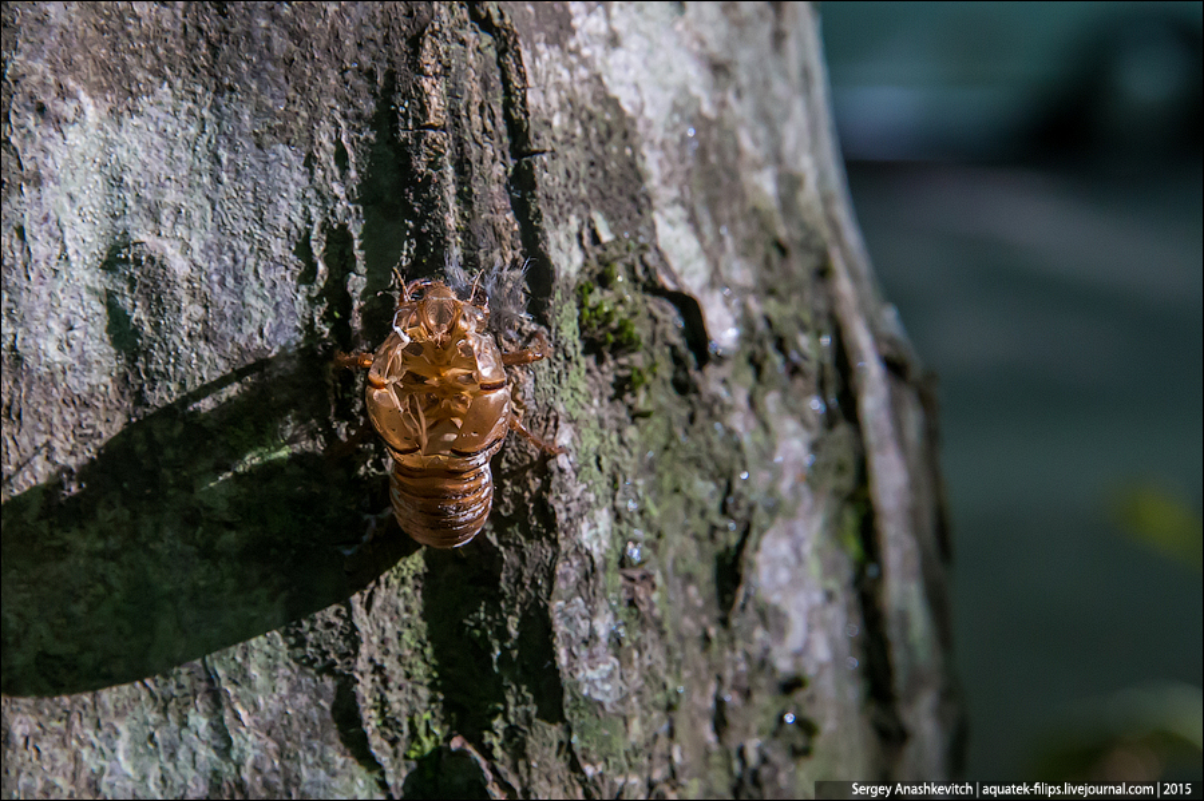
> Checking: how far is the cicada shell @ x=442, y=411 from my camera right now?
approx. 12.0 cm
